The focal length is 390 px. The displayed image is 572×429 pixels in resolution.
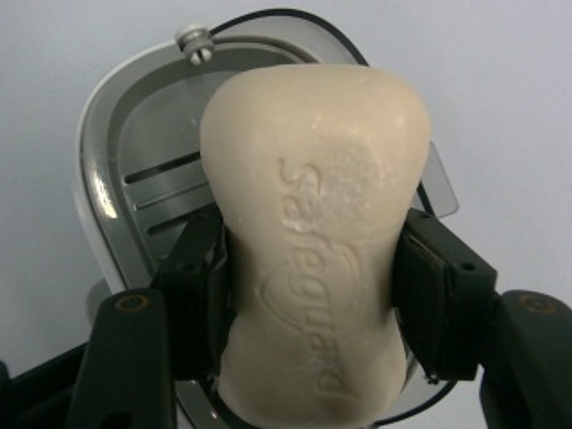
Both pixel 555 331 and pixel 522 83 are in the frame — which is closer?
pixel 555 331

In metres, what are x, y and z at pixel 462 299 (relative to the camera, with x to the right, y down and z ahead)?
(0.032, 0.016, 0.072)

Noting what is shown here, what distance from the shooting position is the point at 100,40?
147 mm

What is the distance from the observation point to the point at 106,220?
91 mm

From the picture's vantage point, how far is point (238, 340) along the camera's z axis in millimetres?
89

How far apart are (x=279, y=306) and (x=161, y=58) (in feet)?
0.205

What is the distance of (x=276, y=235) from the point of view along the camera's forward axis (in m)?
0.080

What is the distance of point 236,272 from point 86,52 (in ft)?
0.377

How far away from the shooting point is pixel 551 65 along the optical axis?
0.648ft

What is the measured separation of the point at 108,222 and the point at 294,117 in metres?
0.051

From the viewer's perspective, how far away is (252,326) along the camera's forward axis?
0.284 feet

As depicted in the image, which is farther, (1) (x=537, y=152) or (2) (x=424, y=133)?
(1) (x=537, y=152)

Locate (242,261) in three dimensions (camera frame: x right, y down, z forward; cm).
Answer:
(-1.0, 1.0, 8.6)

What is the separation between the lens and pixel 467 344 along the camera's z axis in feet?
0.244

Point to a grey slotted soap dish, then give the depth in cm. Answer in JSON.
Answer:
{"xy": [140, 170], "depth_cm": 9.3}

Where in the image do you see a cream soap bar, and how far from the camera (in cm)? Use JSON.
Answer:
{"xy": [313, 224], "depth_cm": 7.9}

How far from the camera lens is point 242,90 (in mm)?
81

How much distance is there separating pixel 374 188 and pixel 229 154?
3.0cm

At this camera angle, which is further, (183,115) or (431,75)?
(431,75)
